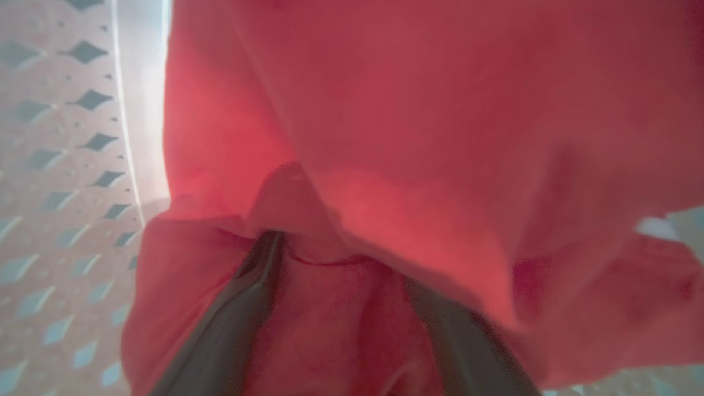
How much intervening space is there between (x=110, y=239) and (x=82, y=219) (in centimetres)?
1.3

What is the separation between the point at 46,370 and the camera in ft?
0.236

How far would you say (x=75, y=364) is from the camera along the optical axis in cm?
8.1

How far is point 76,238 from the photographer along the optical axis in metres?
0.074

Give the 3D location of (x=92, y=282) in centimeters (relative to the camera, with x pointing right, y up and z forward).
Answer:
(-7.8, -2.6, 8.3)

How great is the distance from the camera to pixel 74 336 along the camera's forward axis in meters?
0.080

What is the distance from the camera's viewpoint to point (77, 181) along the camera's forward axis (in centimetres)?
7.0

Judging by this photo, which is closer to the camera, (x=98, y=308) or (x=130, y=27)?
(x=130, y=27)

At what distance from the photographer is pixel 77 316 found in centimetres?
8.0

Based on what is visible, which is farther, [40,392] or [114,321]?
[114,321]

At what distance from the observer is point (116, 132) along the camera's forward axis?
7.5cm

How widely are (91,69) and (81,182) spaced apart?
0.094 feet

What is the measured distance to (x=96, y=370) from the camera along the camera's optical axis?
0.290ft

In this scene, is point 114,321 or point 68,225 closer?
point 68,225

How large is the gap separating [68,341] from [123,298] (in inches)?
0.80

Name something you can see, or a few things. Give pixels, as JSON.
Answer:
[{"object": "red clothing", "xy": [441, 136]}]

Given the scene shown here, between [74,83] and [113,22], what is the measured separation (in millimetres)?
16

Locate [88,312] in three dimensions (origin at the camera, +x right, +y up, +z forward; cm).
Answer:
(-8.0, -3.5, 8.3)
